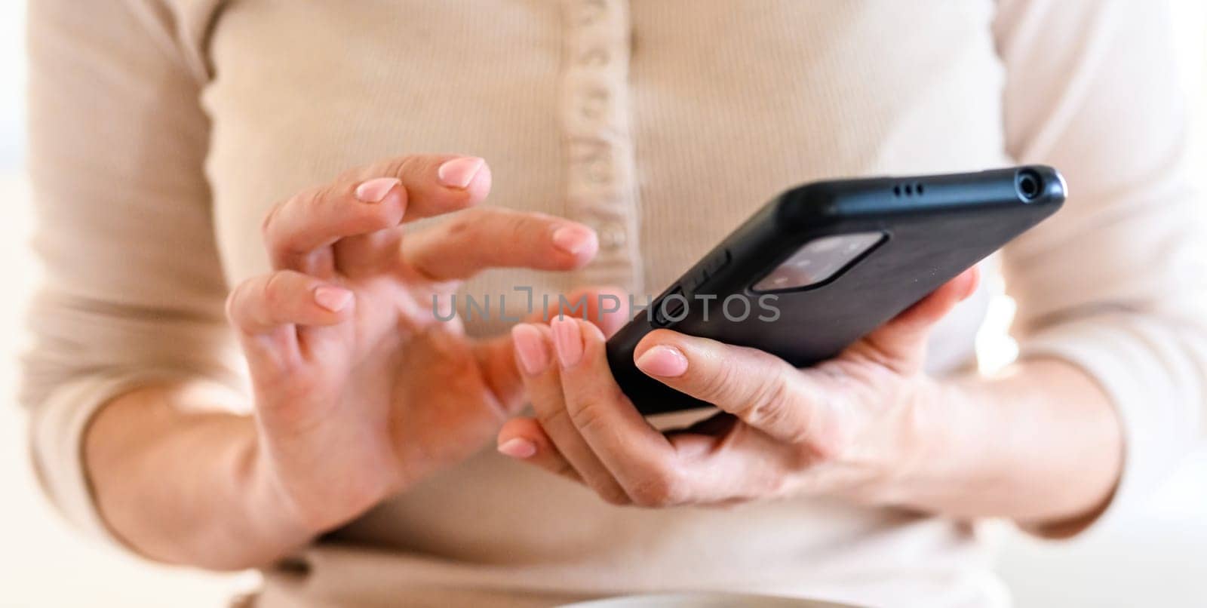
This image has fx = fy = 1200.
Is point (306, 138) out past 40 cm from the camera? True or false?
true
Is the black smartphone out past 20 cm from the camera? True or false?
true
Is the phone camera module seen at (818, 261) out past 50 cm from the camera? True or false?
false
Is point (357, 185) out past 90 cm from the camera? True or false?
false
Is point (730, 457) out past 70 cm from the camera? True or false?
false
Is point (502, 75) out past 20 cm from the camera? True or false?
true
